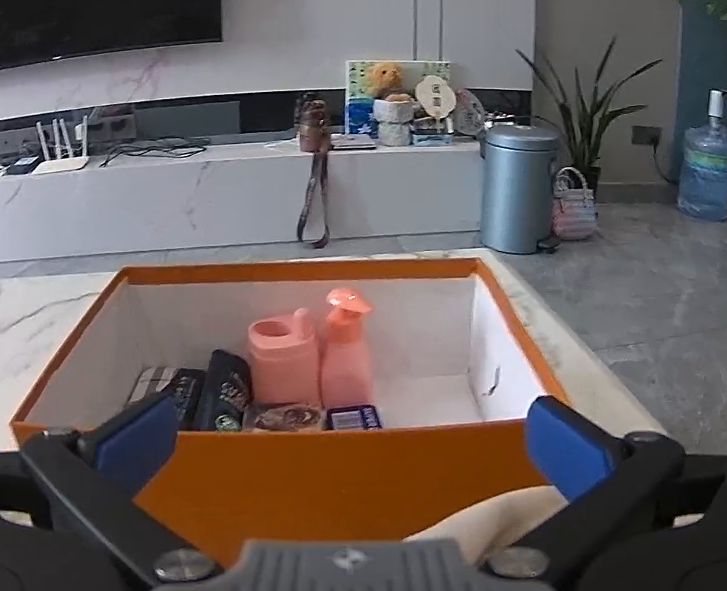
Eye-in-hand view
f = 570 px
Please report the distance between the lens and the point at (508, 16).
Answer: 1.93 m
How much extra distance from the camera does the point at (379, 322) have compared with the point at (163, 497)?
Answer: 0.20 m
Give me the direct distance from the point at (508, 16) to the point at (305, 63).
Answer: 0.80 m
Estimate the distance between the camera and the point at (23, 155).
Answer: 1.85 m
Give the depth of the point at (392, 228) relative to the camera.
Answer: 1.97 m
